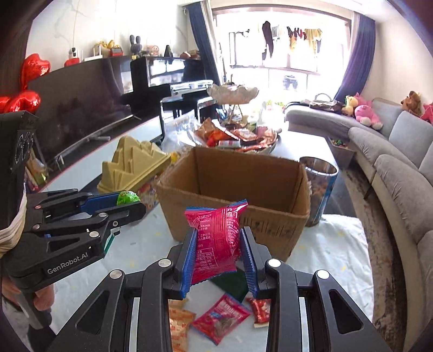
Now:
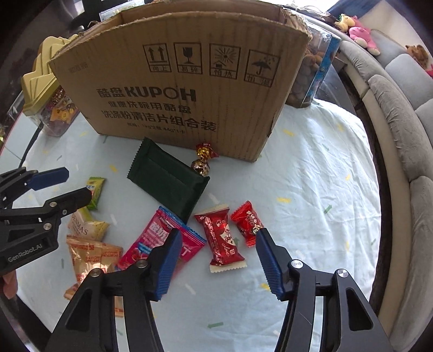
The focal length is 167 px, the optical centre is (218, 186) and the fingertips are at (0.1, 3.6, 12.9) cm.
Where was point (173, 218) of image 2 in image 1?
[233, 299]
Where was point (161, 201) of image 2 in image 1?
[225, 290]
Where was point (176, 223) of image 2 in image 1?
[235, 302]
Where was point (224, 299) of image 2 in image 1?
[260, 344]
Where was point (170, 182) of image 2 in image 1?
[233, 280]
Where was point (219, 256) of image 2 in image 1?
[259, 318]
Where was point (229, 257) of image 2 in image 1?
[265, 318]
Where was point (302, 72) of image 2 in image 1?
[314, 198]
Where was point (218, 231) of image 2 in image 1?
[260, 305]
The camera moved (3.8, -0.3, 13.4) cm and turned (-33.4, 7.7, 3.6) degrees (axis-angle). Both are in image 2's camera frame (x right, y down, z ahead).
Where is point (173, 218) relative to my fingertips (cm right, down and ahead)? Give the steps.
Match in image 1: (233, 299)
Lens distortion: too large to triangulate
Depth by eye ≈ 15.1 cm
Right of the camera ≈ -4.3 cm
Down from the camera ≈ 3.0 cm
From the fingertips = (right, down, depth) − fingertips = (-4.3, 3.0, 15.1) − (0.1, 3.6, 12.9) = (-4.4, -0.6, 2.2) cm
Would the fingertips close on that exact spot? no
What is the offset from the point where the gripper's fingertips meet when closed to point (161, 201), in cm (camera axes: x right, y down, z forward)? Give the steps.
Match in image 1: (225, 290)
Lens distortion: too large to triangulate
Depth by eye ≈ 15.8 cm
Right of the camera ≈ -5.7 cm
Down from the camera ≈ 1.5 cm
From the fingertips = (right, down, depth) − fingertips = (-5.7, 1.5, 15.8) − (0.1, 3.6, 12.9) = (-5.8, -2.1, 2.9) cm
Would the fingertips close on that exact spot? no
